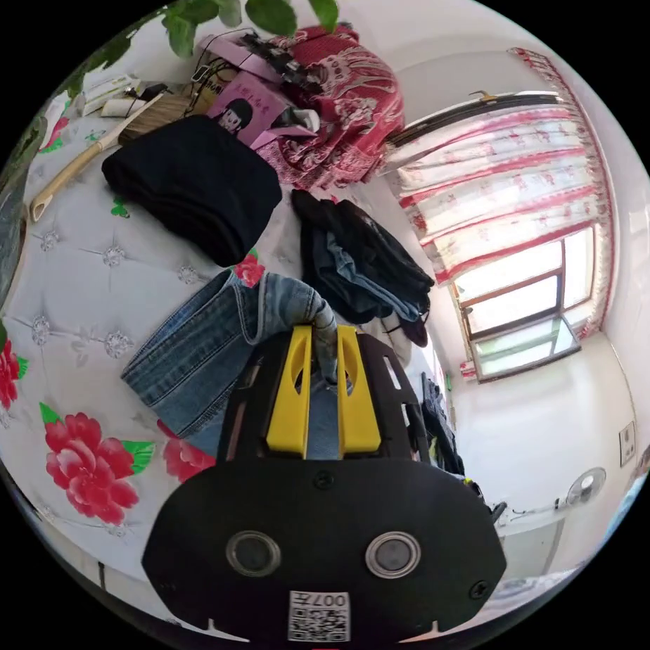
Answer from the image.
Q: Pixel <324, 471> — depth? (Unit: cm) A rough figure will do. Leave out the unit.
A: 5
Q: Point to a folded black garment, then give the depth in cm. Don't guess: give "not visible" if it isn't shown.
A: <193, 181>, 21 centimetres
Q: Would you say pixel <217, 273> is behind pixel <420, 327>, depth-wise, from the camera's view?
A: No
